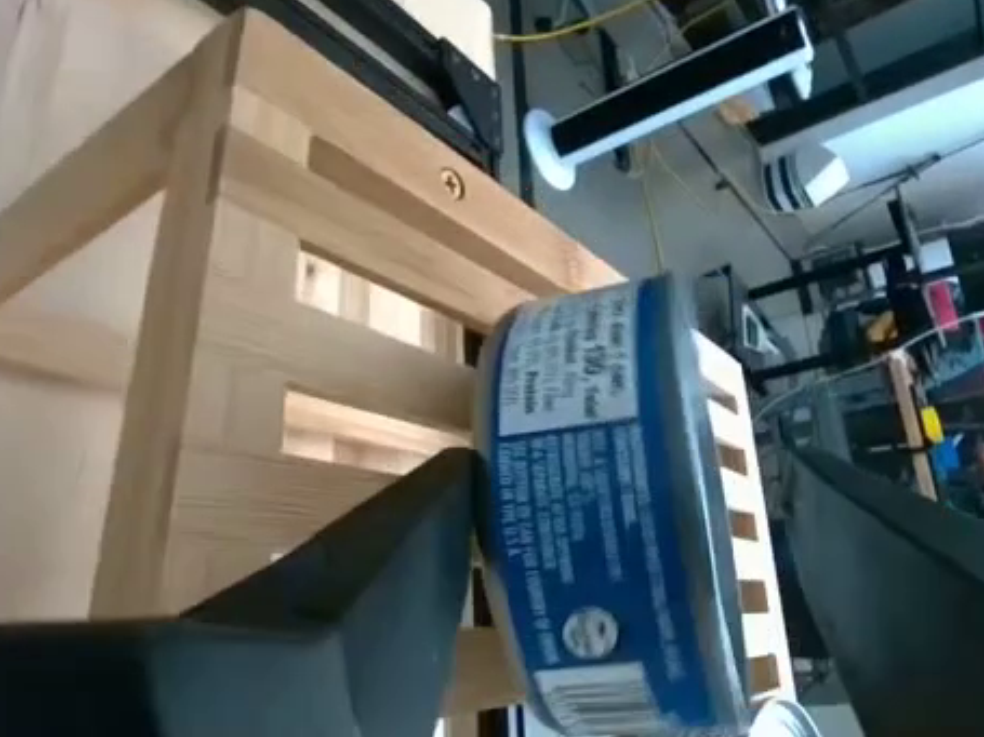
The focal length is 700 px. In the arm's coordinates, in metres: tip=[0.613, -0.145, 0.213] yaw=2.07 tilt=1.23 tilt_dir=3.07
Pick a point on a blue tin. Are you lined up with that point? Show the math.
Blue tin: pixel (593, 504)
Spot straight below the gripper: (17, 622)
Error right in the image ≈ -0.012 m (measured parallel to the ground, though from here the point appears right of the landing spot)
Error up in the image ≈ -0.008 m (measured parallel to the ground, though from here the point appears above the landing spot)
Image right, in the arm's axes = (cos(yaw), sin(yaw)) = (cos(2.07), sin(2.07)) = (-0.479, 0.878)
Image up, in the arm's axes = (-sin(yaw), cos(yaw)) = (-0.878, -0.479)
Move = error right · image right + error up · image up = -0.012 · (-0.479, 0.878) + (-0.008) · (-0.878, -0.479) = (0.013, -0.007) m
Goal = tip + move = (0.613, -0.145) + (0.013, -0.007) = (0.626, -0.152) m
Distance to move = √(0.013² + (-0.007)²) = 0.015 m
Lined up (within 0.02 m)? 0.015 < 0.02, so yes
